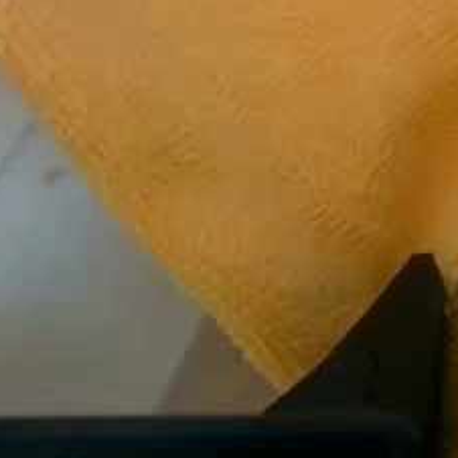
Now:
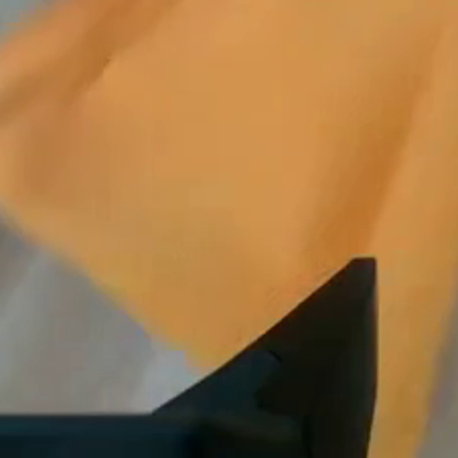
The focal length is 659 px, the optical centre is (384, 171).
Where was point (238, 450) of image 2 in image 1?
on the gripper
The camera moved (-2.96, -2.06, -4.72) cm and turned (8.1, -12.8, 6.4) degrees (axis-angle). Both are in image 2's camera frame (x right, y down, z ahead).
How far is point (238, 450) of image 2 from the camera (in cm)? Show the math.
In image 1: it moves with the camera, so can't triangulate
Depth ≈ 3.9 cm
